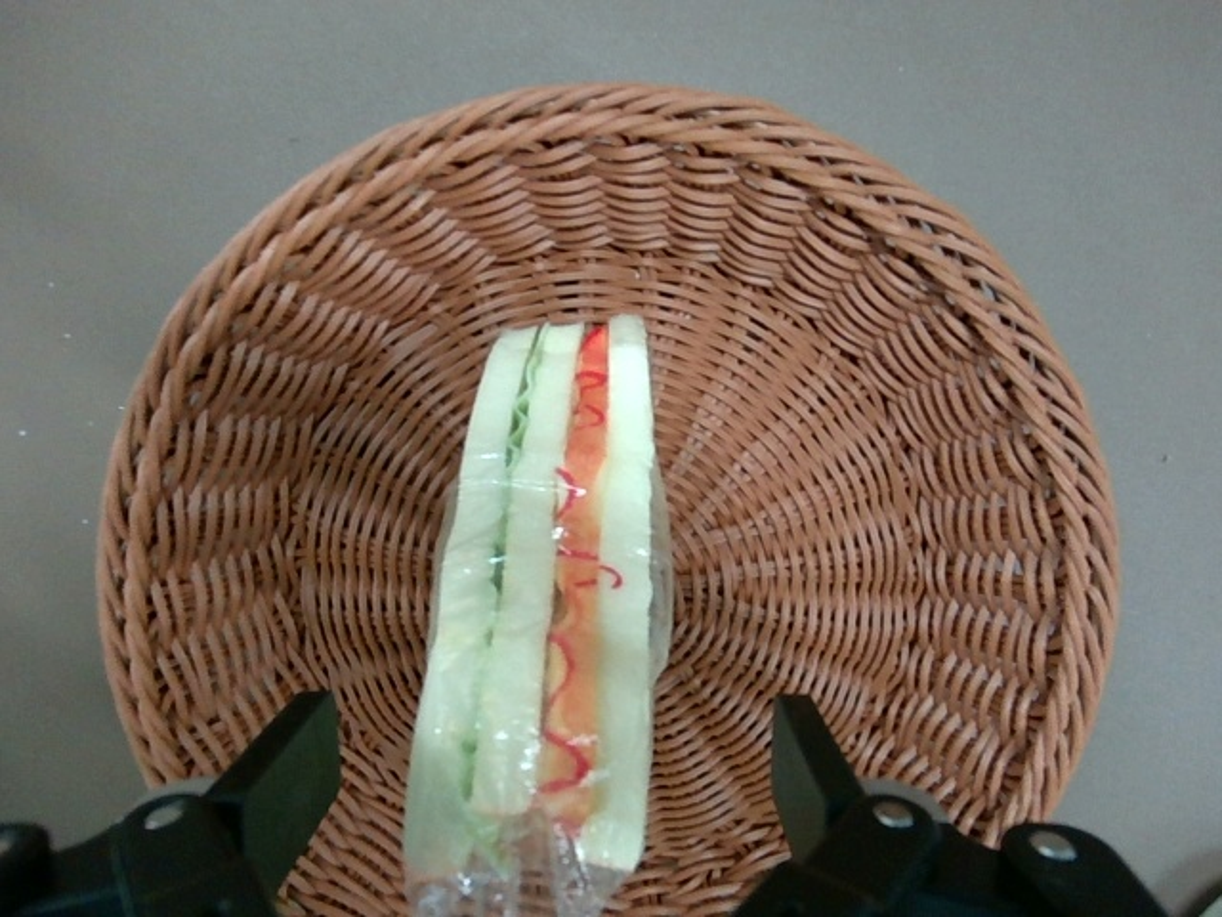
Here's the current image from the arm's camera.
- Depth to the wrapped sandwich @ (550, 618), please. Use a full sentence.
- Measured from the camera, the wrapped sandwich @ (550, 618) is 6.6 inches away.
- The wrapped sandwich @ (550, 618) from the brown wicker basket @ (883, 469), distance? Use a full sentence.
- The Euclidean distance from the wrapped sandwich @ (550, 618) to the brown wicker basket @ (883, 469) measures 5.4 inches.
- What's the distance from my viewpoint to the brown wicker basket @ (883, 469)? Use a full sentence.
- Looking through the camera, the brown wicker basket @ (883, 469) is about 9.8 inches away.
